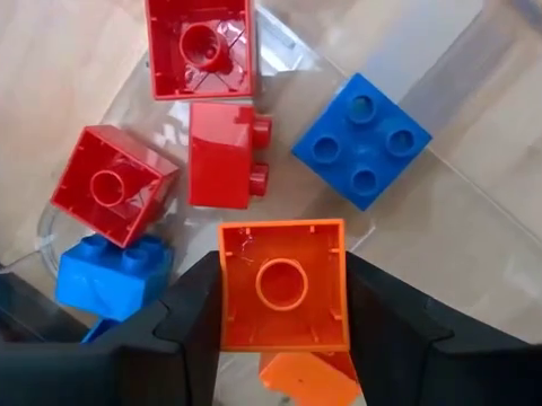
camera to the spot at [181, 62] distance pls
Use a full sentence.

From the viewpoint of this photo, the spot at [181, 62] is 116mm away.

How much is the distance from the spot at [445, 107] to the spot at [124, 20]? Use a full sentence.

The 3D distance between the spot at [445, 107] and the spot at [124, 20] comes to 122mm.

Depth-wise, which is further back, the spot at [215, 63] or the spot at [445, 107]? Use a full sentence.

Comparing the spot at [445, 107] and the spot at [215, 63], the more distant object is the spot at [445, 107].

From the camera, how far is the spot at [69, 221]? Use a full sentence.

The distance from the camera to the spot at [69, 221] is 154mm.

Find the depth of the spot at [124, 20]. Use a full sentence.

The spot at [124, 20] is at a depth of 134mm.

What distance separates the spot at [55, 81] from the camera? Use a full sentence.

The camera's distance to the spot at [55, 81] comes out to 140mm.

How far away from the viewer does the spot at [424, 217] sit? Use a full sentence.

The estimated depth of the spot at [424, 217] from the camera is 146mm.

